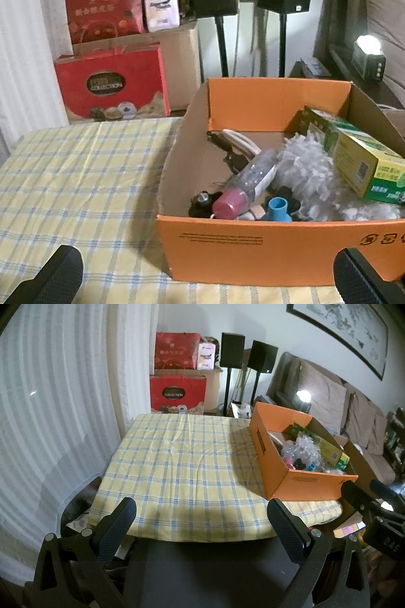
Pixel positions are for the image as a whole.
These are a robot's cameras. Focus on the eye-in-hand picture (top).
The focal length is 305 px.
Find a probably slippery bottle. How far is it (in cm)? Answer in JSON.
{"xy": [251, 177], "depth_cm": 33.3}
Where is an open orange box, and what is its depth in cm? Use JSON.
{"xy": [295, 251], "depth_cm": 23.0}
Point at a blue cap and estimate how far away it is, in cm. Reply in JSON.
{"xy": [279, 209], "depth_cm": 25.9}
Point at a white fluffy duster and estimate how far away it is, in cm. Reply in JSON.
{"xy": [308, 177], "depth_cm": 31.4}
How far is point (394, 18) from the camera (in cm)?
80.3
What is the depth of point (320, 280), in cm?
25.5
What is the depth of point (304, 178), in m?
0.318
